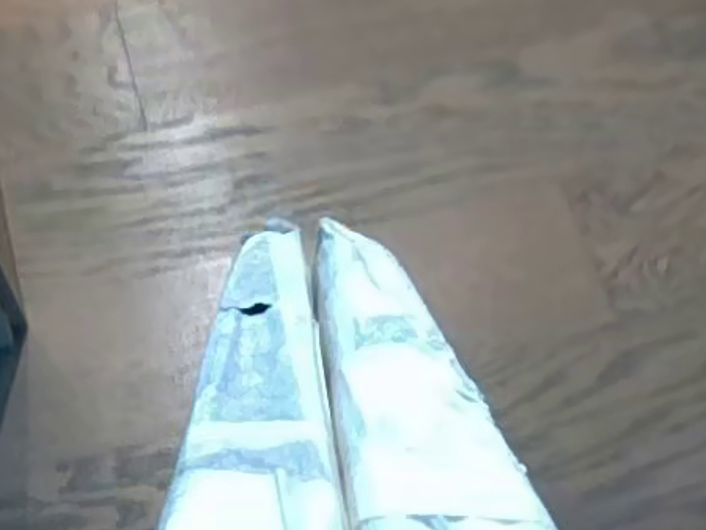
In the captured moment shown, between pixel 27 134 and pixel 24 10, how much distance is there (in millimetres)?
132

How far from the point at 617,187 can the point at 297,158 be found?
260 millimetres

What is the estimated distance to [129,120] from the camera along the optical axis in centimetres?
85.2

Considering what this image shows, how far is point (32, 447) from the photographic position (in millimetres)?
717

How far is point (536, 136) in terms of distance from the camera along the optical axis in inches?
34.61

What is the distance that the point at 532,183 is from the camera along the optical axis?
85.9cm

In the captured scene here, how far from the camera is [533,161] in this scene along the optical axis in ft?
2.85

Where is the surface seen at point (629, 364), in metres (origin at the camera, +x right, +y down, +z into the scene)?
(0.204, 0.076, 0.797)

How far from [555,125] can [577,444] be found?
27.5cm

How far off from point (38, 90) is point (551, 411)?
1.627ft

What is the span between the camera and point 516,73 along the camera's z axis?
906 mm

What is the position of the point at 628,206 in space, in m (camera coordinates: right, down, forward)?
(0.217, -0.046, 0.857)

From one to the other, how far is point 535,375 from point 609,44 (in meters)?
0.32

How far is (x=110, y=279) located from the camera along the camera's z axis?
78.5 cm

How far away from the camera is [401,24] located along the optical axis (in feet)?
3.02

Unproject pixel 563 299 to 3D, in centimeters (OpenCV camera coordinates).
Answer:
(15.9, 2.8, 81.5)

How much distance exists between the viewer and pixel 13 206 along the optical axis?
2.642ft
